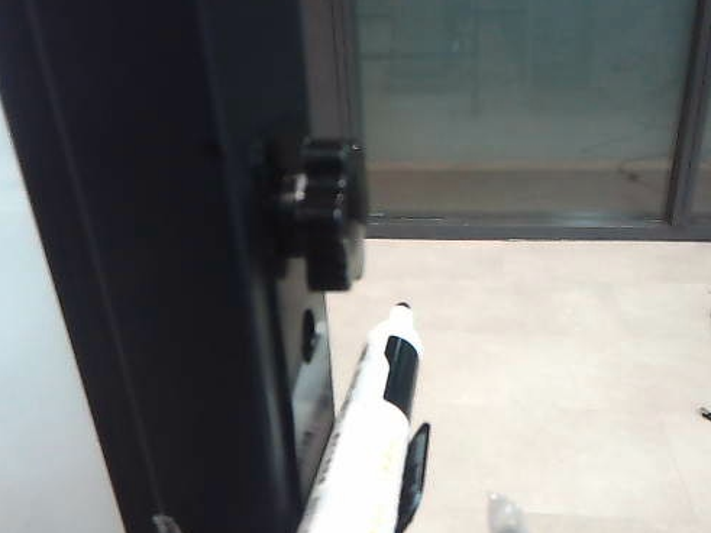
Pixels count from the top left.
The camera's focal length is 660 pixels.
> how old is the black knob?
i can't tell the knob's age from a photo.
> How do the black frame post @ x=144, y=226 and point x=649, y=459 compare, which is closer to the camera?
In this photo, of the black frame post @ x=144, y=226 and point x=649, y=459, the one closer to the camera is the black frame post @ x=144, y=226.
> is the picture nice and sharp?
no, it's rather soft and grainy, with the black post and knob looking blurry.
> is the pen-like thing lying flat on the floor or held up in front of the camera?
held up in front of the camera
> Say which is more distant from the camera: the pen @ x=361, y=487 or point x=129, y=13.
Between the pen @ x=361, y=487 and point x=129, y=13, the object deeper in the scene is the pen @ x=361, y=487.
